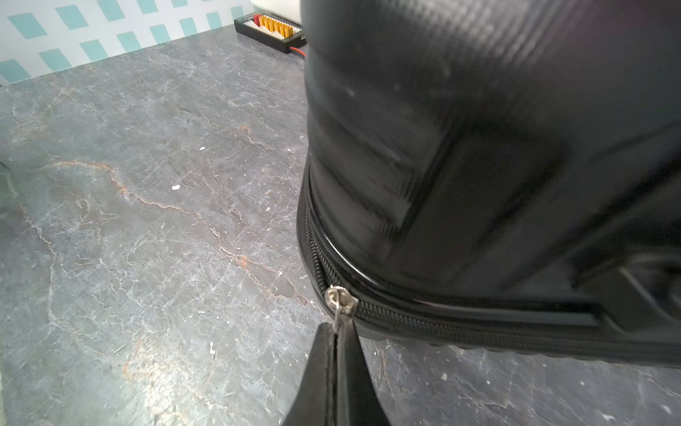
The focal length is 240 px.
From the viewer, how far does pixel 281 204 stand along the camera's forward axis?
10.26 inches

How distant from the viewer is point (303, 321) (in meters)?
0.20

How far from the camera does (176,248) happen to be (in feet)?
0.75

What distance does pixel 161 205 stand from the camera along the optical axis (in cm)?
25.3

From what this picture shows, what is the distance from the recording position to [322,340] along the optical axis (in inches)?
3.25

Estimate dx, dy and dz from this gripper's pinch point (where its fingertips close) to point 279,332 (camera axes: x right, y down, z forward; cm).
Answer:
(-4.6, 4.3, 9.7)

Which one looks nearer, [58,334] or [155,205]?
[58,334]

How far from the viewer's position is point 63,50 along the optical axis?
0.40 metres

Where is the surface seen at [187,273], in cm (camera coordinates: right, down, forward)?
(-13.4, 5.5, 21.5)

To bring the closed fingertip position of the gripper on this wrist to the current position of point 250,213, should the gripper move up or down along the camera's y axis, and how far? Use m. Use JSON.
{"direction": "up", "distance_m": 0.045}

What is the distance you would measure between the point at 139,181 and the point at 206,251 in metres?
0.12

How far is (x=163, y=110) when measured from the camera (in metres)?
0.34

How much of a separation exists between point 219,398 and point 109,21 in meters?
0.60

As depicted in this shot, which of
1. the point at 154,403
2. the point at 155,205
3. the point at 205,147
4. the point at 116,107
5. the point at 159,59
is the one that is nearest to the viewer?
the point at 154,403

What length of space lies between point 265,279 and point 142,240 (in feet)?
0.42

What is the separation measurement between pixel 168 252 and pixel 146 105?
0.801 feet

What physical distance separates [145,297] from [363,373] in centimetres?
21.6

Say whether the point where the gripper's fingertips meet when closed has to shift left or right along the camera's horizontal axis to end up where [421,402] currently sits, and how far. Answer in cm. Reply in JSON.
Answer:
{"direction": "right", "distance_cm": 6.0}

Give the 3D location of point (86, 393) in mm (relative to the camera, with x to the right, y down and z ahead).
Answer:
(-173, 121, 165)

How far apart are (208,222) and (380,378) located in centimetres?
20.5

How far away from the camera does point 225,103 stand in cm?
35.8

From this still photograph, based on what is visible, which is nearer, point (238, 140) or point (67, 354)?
point (67, 354)

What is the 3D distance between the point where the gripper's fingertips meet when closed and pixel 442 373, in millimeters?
134

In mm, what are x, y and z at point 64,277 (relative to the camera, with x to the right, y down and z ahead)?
(-236, 57, 207)

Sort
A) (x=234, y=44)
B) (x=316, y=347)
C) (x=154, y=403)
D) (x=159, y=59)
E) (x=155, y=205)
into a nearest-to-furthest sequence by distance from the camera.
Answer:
(x=316, y=347)
(x=154, y=403)
(x=155, y=205)
(x=159, y=59)
(x=234, y=44)

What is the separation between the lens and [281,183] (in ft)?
0.91

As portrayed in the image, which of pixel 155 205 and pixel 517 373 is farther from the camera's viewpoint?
pixel 155 205
